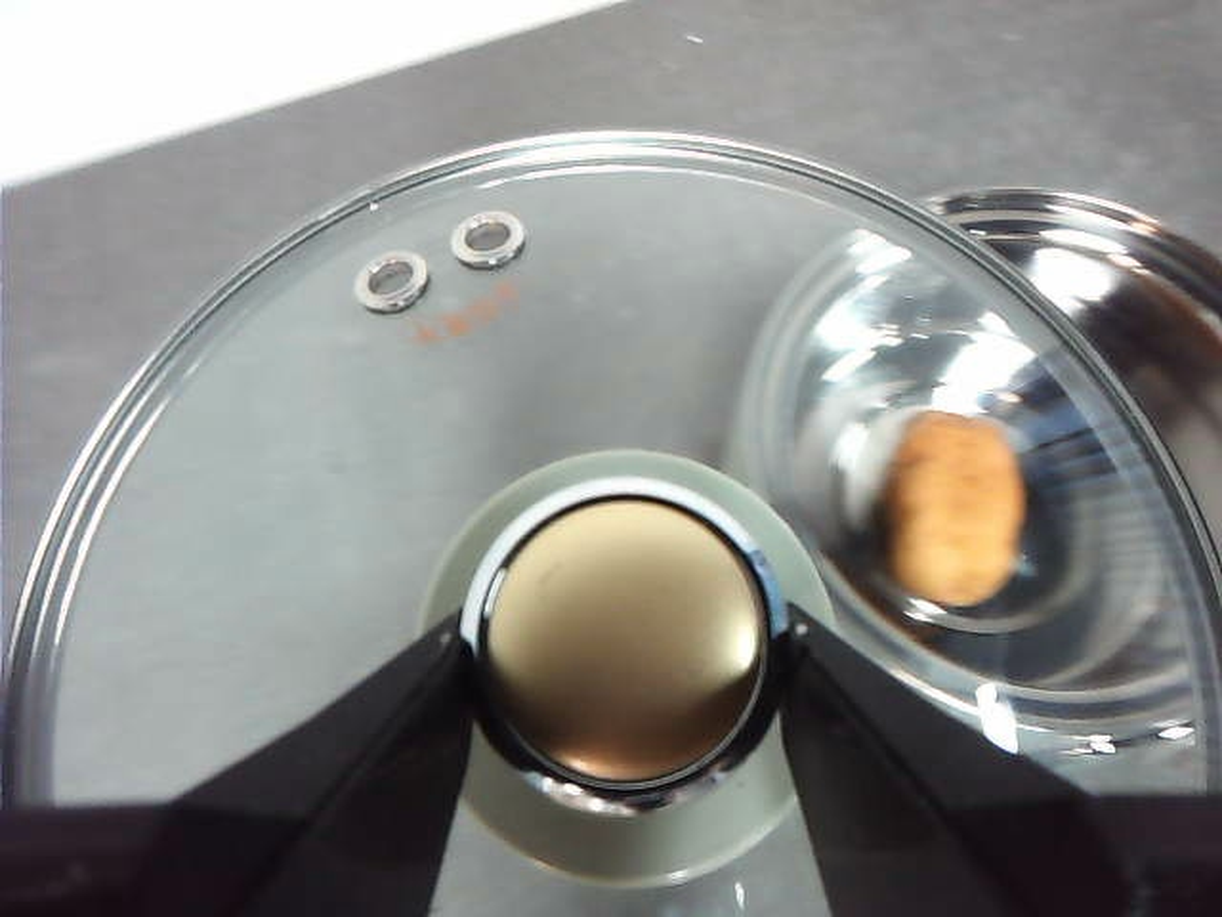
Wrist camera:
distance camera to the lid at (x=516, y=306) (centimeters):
49.1
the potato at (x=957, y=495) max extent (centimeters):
8.4
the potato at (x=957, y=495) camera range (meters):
0.385
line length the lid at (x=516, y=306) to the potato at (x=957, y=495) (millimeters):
256
